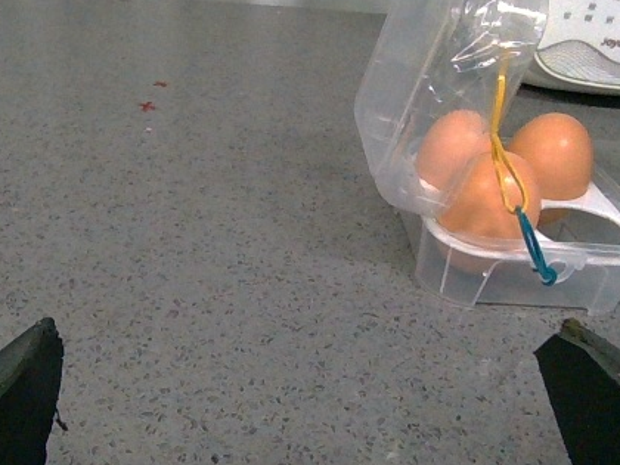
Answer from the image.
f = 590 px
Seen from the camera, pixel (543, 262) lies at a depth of 24.9 centimetres.
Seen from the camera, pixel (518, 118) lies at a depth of 48.4 centimetres.
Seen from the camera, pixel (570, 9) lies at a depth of 46.9 centimetres.
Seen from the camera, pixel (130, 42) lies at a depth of 55.4 centimetres.
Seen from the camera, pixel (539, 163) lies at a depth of 29.5 centimetres.
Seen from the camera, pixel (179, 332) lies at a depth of 23.7 centimetres.
